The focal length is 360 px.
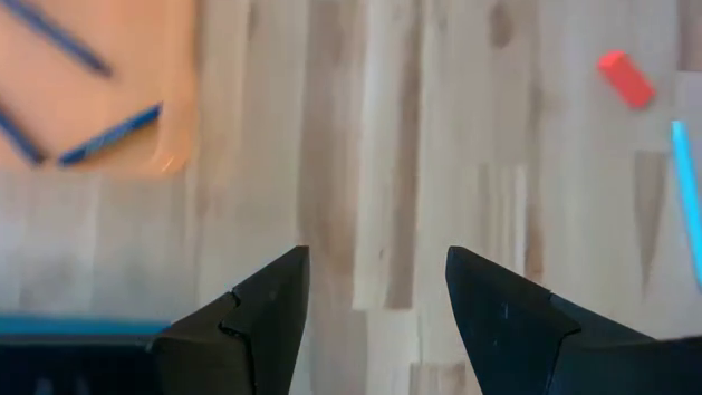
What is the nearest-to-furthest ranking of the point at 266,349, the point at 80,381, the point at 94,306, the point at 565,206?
the point at 80,381
the point at 266,349
the point at 94,306
the point at 565,206

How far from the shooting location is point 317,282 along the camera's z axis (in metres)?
0.260

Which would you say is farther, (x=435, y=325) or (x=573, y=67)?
(x=573, y=67)

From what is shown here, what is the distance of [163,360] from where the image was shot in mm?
34

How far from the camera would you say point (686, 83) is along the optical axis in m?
0.306

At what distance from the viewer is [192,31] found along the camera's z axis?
25.8 centimetres

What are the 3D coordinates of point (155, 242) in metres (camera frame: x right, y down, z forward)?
(-0.135, 0.031, 0.248)

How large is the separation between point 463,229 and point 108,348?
0.265 m

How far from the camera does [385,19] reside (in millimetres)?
277

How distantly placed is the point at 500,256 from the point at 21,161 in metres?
0.345

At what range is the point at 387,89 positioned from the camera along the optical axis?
0.899ft

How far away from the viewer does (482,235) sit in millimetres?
277

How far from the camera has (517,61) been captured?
11.34 inches

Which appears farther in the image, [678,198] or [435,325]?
[678,198]

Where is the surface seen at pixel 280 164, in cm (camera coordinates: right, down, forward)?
(-5.1, -2.4, 26.1)

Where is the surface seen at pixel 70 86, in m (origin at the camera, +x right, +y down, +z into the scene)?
(-0.192, -0.076, 0.246)

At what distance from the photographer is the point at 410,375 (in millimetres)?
265

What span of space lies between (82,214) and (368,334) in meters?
0.216

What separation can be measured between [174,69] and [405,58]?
0.169 m

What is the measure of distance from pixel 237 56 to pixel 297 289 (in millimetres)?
226

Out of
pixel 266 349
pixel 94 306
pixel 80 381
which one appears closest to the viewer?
pixel 80 381

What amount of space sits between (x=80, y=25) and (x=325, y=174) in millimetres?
197

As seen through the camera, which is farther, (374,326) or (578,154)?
(578,154)
